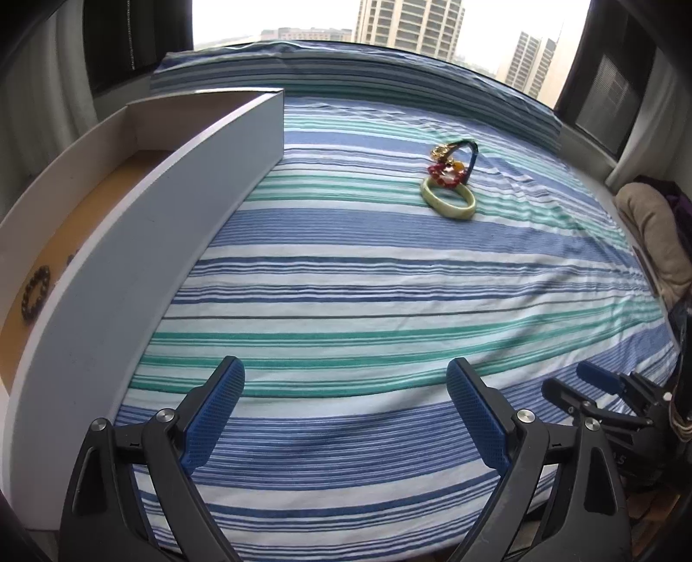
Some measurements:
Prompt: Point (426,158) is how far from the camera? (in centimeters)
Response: I'd say 37.4 cm.

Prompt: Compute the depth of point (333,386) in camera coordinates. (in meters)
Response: The depth is 0.179 m.

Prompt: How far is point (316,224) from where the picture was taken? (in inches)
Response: The depth is 10.4 in.

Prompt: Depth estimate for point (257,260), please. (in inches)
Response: That's 9.1 in.

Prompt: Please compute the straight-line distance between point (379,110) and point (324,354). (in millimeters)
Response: Somewhere around 527 mm.

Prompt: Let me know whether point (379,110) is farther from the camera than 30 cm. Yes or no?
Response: yes

